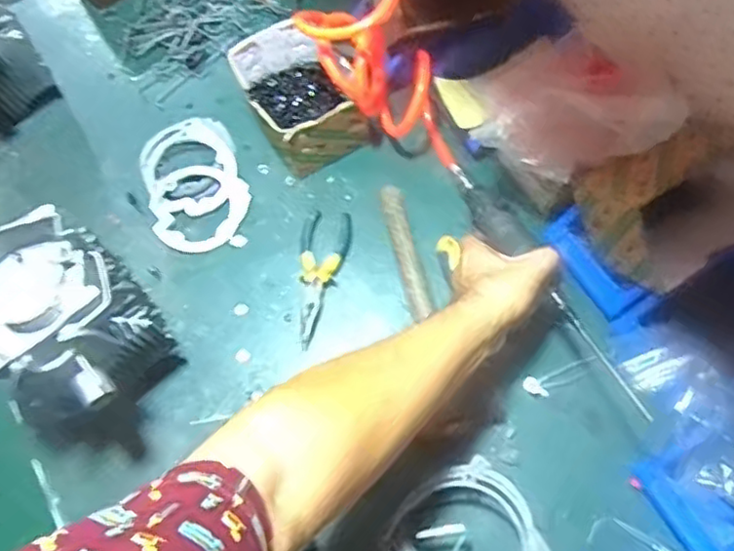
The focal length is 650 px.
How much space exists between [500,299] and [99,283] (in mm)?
331

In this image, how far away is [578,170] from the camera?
25.41 inches

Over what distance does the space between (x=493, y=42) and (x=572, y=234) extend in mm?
269

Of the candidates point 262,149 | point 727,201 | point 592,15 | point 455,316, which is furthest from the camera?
point 262,149

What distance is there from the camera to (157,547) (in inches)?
10.85

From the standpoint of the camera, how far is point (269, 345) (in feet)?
2.374

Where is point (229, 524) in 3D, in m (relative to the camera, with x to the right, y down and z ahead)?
(-0.063, 0.113, 0.313)

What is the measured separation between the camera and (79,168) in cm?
82.6

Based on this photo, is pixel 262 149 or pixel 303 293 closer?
pixel 303 293

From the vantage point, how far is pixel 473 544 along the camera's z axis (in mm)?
652

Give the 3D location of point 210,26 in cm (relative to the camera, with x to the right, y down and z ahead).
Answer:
(-21.4, -34.0, 87.1)

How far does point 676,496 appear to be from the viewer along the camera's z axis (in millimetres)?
599

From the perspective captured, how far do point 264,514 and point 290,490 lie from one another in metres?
0.026

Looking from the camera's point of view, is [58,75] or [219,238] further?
[58,75]

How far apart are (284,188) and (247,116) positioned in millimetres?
123

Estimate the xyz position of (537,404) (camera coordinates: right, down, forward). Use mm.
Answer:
(177, 132, 680)

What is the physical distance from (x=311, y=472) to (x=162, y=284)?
42.8cm

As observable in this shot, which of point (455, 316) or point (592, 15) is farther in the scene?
point (592, 15)

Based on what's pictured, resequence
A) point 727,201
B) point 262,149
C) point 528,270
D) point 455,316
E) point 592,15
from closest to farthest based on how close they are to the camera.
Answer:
point 455,316, point 528,270, point 727,201, point 592,15, point 262,149

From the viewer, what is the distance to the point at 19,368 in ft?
1.662

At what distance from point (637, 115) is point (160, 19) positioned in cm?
65.5

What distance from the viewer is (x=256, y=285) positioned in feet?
2.454

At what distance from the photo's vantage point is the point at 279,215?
77.0 cm
